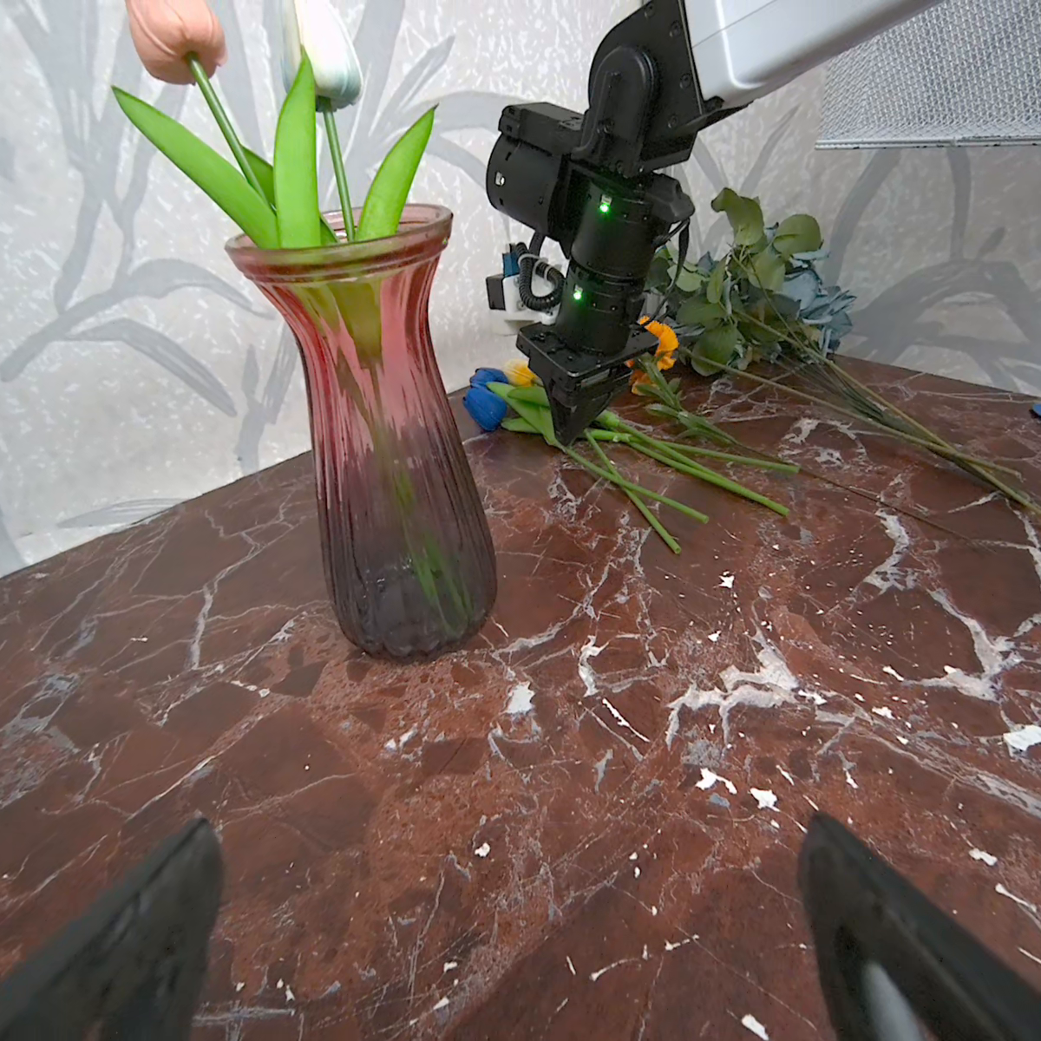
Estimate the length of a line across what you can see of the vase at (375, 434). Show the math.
Actual size ~ 20.6 cm
Edges: (341, 244), (416, 657)
Apparent size = sqrt((416 - 341)**2 + (657 - 244)**2) = 420 px
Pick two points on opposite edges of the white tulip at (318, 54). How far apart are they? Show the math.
Actual size ~ 3.2 cm
Edges: (284, 54), (356, 54)
Apparent size = 356 - 284 = 72 px
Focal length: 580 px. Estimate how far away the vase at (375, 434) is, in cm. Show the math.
Depth = focal length * actual size / apparent size = 580 * 20.6 / 420 = 28.4 cm
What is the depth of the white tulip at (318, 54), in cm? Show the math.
Depth = focal length * actual size / apparent size = 580 * 3.2 / 72 = 25.8 cm
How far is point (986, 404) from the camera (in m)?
0.537
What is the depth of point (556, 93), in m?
0.685
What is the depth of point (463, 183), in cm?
64.7
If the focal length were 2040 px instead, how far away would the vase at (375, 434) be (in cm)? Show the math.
Depth = focal length * actual size / apparent size = 2040 * 20.6 / 420 = 100.1 cm
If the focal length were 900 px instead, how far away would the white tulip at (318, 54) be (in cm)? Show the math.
Depth = focal length * actual size / apparent size = 900 * 3.2 / 72 = 40.0 cm
